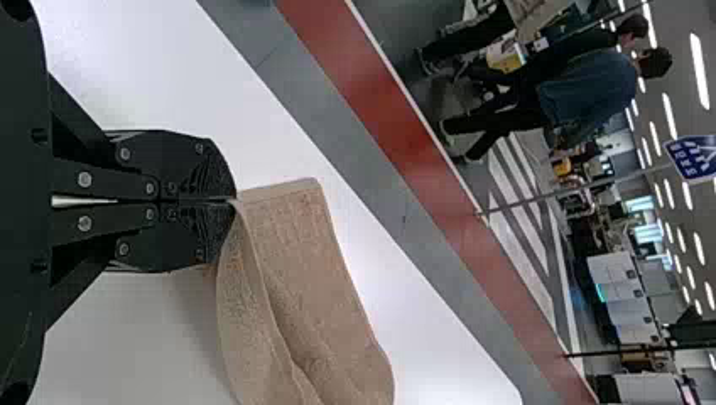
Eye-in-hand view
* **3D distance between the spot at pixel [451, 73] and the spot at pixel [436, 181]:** 1.95 meters.
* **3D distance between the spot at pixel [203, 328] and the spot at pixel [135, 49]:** 0.25 meters.
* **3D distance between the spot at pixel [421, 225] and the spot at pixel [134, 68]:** 2.31 meters.
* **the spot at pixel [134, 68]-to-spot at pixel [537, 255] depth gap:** 4.95 meters.
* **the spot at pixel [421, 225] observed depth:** 2.52 meters.
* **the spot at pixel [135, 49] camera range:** 0.32 meters.
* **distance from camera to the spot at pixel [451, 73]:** 4.32 meters.
